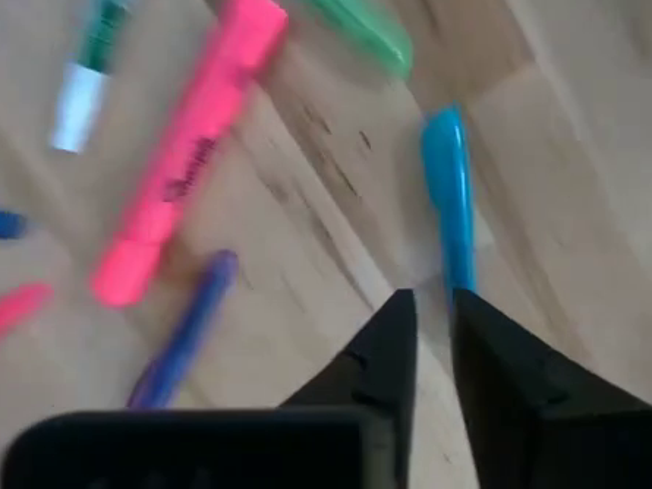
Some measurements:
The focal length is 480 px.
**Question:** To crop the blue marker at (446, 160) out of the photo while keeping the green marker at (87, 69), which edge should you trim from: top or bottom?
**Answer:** Bottom

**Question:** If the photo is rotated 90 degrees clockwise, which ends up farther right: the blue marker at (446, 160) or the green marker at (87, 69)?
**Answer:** The green marker

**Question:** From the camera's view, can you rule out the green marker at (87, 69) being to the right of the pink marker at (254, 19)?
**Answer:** Yes

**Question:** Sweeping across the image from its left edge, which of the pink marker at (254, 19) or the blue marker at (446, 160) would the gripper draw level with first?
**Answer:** The pink marker

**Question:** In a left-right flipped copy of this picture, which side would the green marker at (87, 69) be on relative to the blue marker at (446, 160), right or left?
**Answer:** Right

